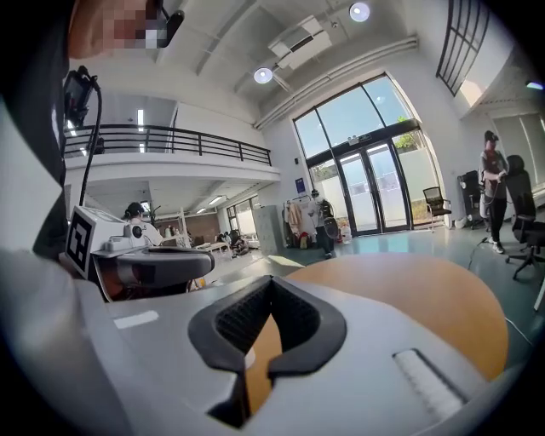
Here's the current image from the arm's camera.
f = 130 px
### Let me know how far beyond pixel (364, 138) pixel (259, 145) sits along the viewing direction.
Around 1.67 m, I think.

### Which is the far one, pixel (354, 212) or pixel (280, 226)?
Pixel (280, 226) is the farther one.

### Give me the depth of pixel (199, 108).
About 2.94 m.

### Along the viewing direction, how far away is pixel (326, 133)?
Depth: 3.47 m.

